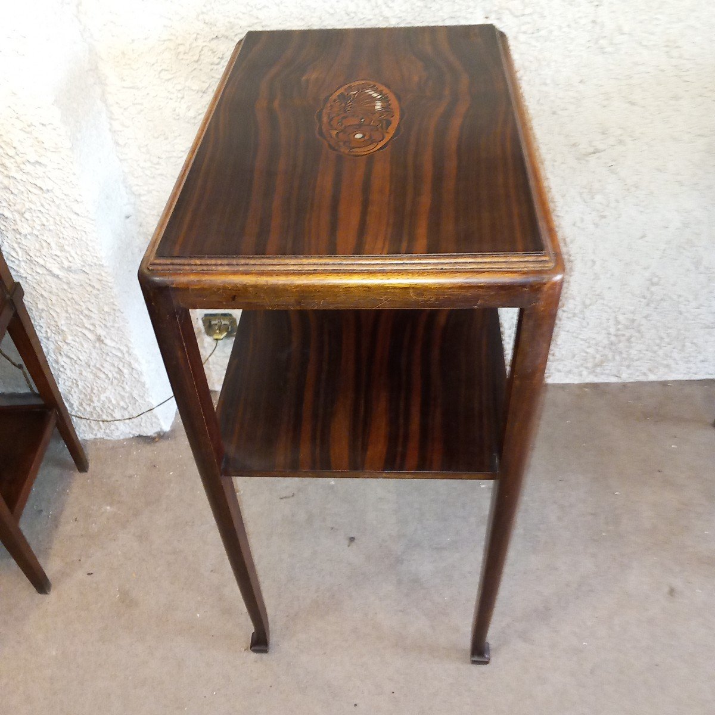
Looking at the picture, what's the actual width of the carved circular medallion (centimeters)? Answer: roughly 10 cm
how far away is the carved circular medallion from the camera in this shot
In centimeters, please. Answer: roughly 129 cm
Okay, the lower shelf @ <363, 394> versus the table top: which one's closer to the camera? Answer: the table top
